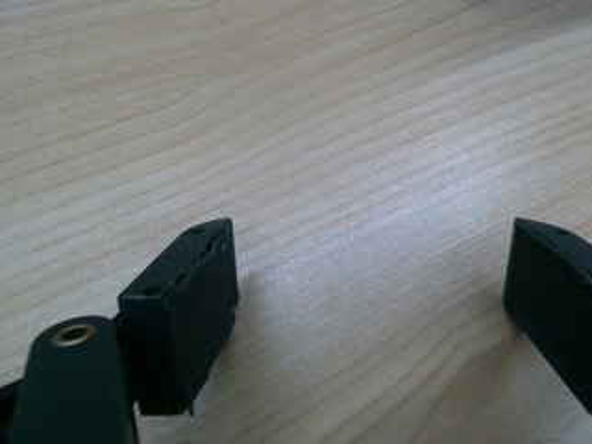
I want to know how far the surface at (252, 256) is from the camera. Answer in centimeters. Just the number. 11.3
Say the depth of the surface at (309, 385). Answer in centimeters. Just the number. 9.6
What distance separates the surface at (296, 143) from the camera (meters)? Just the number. 0.132
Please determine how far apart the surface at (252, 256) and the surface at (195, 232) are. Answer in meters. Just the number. 0.027
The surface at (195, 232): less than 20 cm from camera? yes
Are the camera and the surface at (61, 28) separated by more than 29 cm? no
